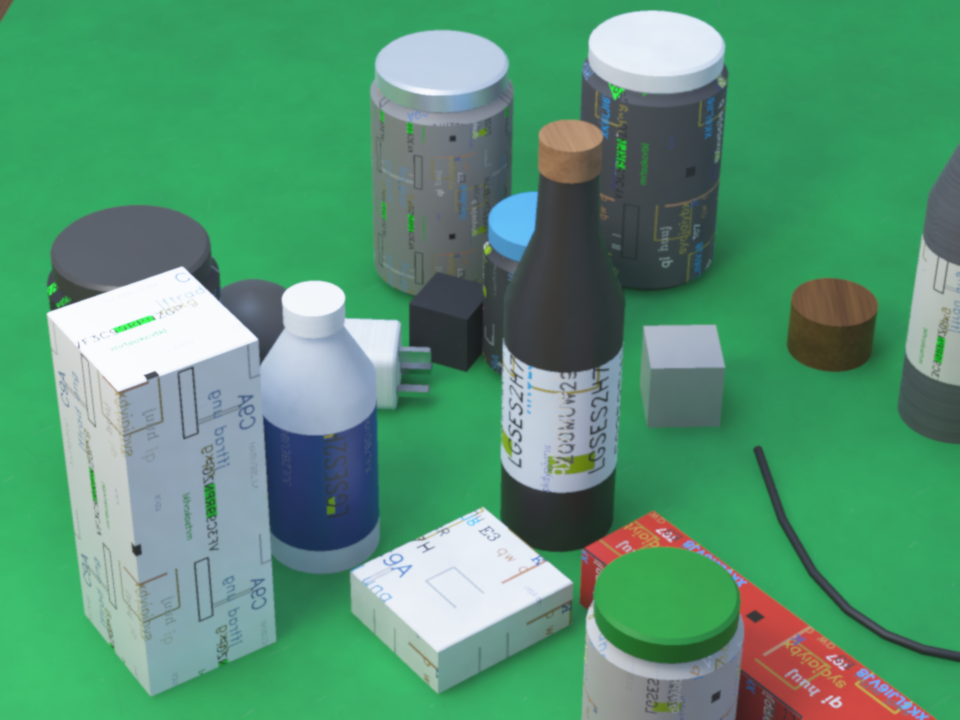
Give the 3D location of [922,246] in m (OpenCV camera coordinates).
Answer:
(0.237, -0.061, 1.199)

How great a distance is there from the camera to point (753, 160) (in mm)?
1488

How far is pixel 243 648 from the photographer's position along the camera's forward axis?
109.3 cm

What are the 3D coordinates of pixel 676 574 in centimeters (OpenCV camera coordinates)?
(8.8, 9.6, 100.4)

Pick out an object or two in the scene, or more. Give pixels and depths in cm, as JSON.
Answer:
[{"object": "jar", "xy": [663, 639], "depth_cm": 97.0}]

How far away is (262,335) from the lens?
1.23m

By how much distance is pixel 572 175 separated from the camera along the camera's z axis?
3.435 feet

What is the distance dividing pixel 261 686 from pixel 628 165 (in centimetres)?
40.1

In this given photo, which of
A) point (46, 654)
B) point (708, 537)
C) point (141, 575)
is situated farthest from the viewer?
point (708, 537)

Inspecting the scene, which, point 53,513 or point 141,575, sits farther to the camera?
point 53,513

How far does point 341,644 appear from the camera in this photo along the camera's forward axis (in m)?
1.10

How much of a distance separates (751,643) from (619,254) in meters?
0.35

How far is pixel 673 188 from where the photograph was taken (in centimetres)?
131.3

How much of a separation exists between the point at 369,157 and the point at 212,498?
0.50 meters

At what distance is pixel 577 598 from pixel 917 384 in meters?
0.24

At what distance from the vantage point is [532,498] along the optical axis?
3.759 feet

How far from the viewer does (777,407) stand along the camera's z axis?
1.27 metres

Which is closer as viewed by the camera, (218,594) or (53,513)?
(218,594)
